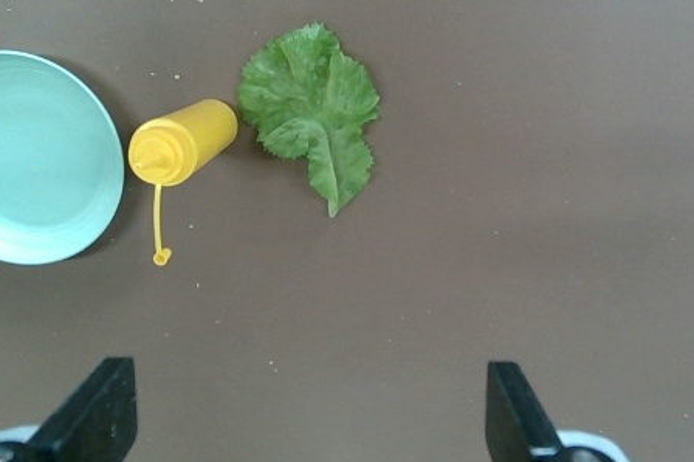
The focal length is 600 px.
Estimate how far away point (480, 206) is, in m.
0.559
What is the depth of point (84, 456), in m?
0.121
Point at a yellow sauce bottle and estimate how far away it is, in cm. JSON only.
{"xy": [174, 144], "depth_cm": 40.2}
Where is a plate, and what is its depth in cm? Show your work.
Location: (16, 154)
Edges: (16, 51), (16, 262)
Span in the image = 262 - 51 = 211 px
Real span ≈ 19.7 cm
Distance from the camera = focal length · real span / span in the image = 600 · 19.7 / 211 = 56.0 cm
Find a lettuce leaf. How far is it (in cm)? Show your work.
Location: (309, 98)
Edges: (261, 51), (370, 167)
Span in the image = √((370 - 261)² + (167 - 51)²) = 159 px
Real span ≈ 14.3 cm
Distance from the camera = focal length · real span / span in the image = 600 · 14.3 / 159 = 54.0 cm
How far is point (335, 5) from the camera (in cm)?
52.5
